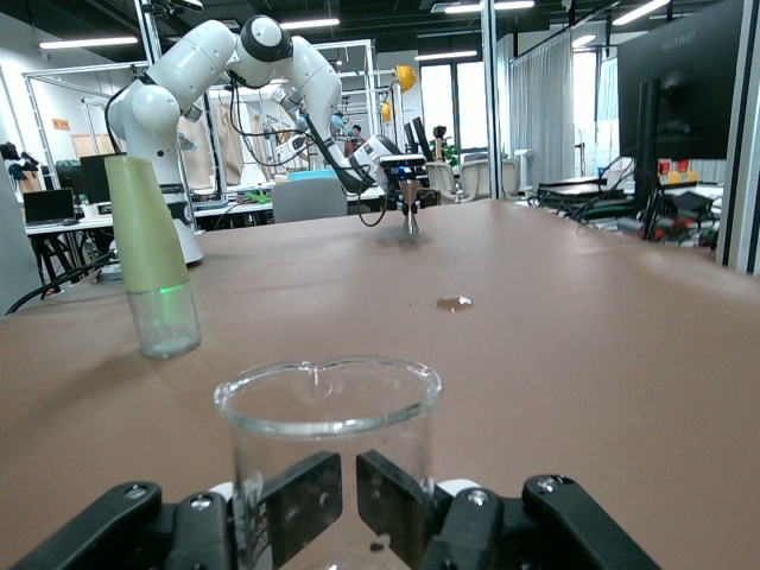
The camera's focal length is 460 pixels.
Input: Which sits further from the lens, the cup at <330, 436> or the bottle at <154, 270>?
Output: I'd go with the bottle.
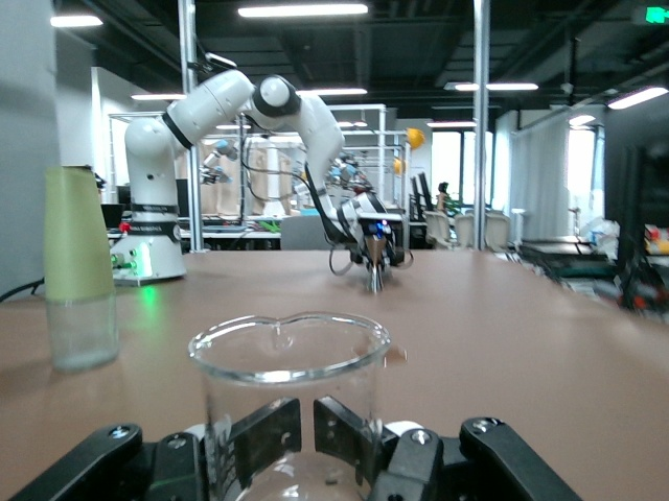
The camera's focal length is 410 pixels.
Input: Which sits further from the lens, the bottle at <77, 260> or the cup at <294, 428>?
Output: I'd go with the bottle.
